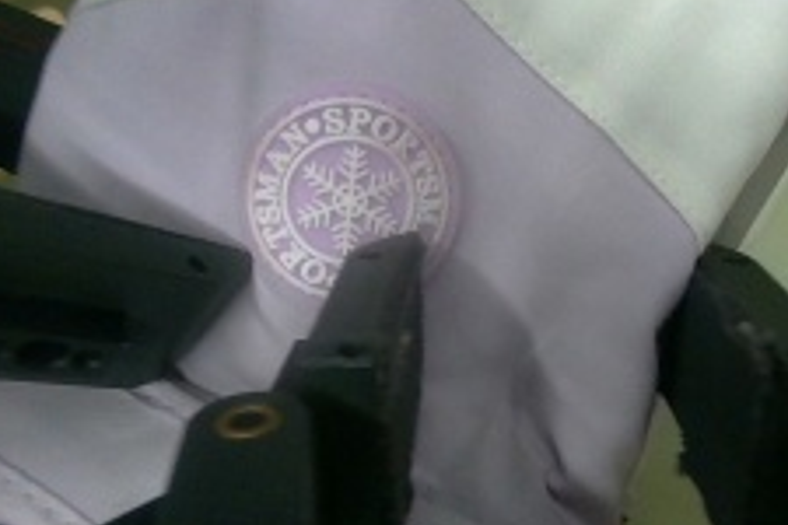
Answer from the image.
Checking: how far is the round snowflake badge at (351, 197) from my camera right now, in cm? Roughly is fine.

Its depth is about 9 centimetres.

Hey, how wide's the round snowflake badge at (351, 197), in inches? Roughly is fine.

1 inch

